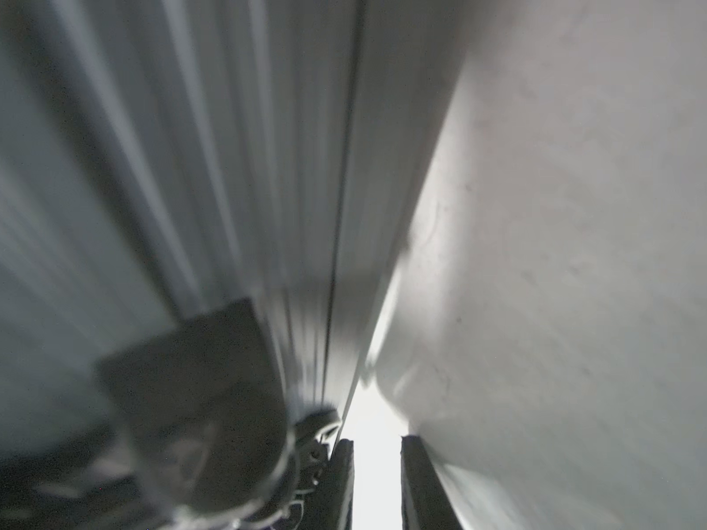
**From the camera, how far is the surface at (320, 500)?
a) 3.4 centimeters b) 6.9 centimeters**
b

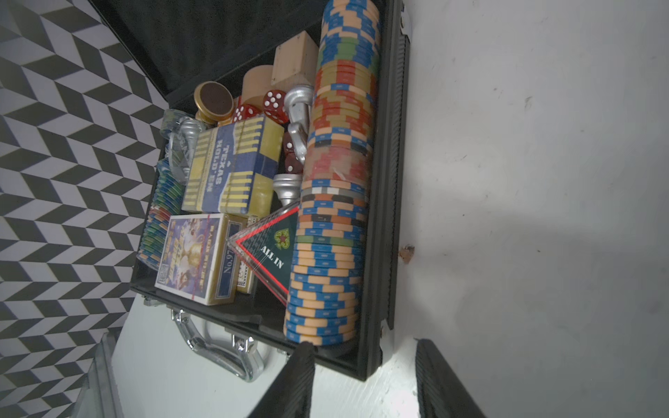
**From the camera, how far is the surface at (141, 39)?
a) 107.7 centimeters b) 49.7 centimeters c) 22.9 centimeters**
c

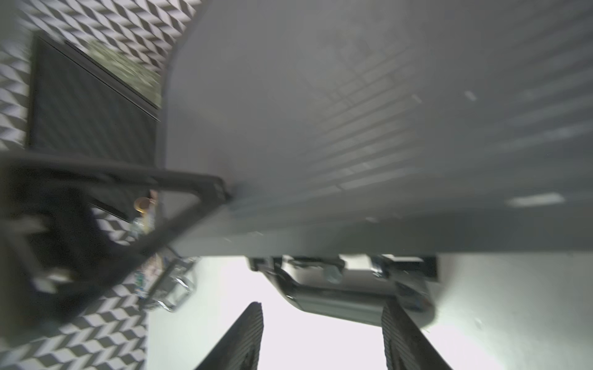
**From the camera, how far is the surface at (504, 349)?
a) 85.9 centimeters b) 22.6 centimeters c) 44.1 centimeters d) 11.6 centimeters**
d

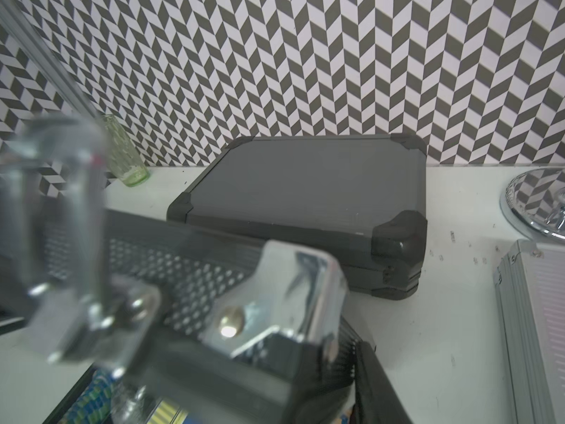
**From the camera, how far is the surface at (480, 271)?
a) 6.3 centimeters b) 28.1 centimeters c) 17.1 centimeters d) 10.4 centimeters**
b

